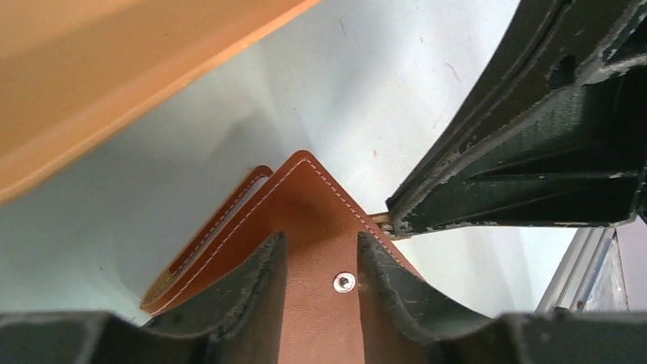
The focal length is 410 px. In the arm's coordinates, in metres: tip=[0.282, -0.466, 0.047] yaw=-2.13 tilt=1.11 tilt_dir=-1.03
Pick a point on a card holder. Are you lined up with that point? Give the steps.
Card holder: at (299, 204)
Going straight down, the gripper lands at: (306, 239)
Error right in the picture ≈ -0.005 m
Error up in the picture ≈ 0.013 m
Picture right, in the arm's axes = (cos(yaw), sin(yaw)) = (cos(-2.13), sin(-2.13)) = (-0.531, -0.848)
Picture up, in the arm's axes = (-sin(yaw), cos(yaw)) = (0.848, -0.531)
Move = error right * picture right + error up * picture up = -0.005 * (-0.531, -0.848) + 0.013 * (0.848, -0.531) = (0.014, -0.003) m
Target = tip + move = (0.282, -0.466) + (0.014, -0.003) = (0.296, -0.469) m
Distance to move = sqrt(0.014^2 + (-0.003)^2) = 0.014 m
Lined up (within 0.02 m)? 0.014 < 0.02, so yes
